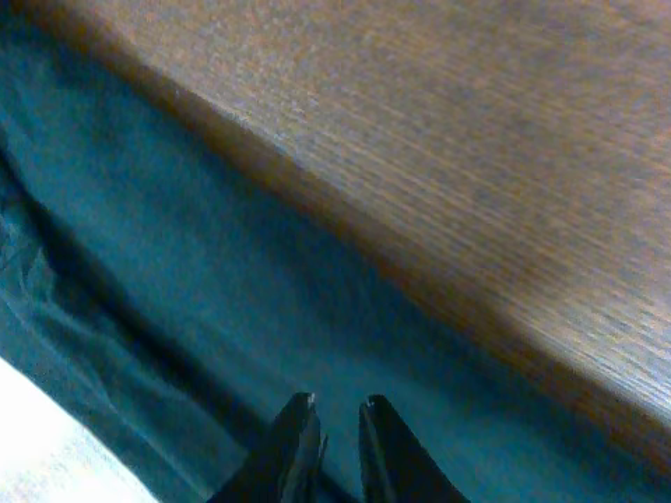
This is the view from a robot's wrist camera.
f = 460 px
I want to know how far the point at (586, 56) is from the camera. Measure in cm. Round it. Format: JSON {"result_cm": 11}
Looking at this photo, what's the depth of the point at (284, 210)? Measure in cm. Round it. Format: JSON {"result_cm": 14}
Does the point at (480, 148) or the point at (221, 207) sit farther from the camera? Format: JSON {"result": "point at (221, 207)"}
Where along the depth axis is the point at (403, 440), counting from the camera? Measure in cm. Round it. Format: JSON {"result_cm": 7}
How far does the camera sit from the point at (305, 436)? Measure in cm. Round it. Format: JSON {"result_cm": 8}
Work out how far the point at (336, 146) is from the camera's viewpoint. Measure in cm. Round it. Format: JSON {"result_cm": 14}
